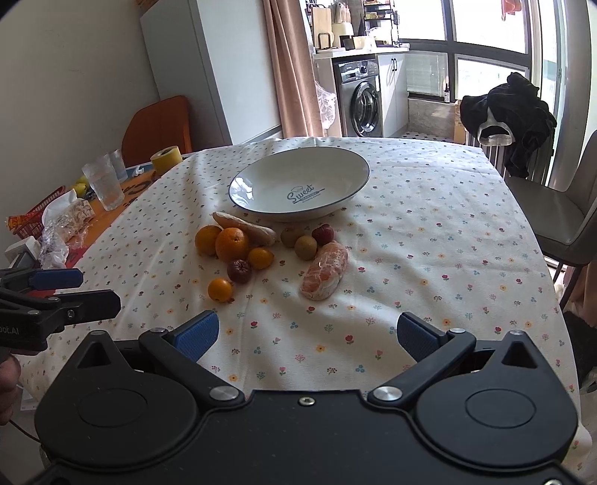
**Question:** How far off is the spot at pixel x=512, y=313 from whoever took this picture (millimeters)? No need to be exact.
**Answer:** 208 mm

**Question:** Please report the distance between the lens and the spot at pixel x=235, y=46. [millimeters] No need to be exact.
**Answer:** 937 mm

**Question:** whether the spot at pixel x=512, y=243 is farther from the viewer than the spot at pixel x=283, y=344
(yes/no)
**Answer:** yes

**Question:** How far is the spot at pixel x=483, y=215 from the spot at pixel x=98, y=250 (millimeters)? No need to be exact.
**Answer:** 626 mm

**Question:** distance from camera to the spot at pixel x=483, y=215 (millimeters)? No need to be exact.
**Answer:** 322 mm

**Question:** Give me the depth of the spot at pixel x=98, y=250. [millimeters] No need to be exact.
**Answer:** 404 mm

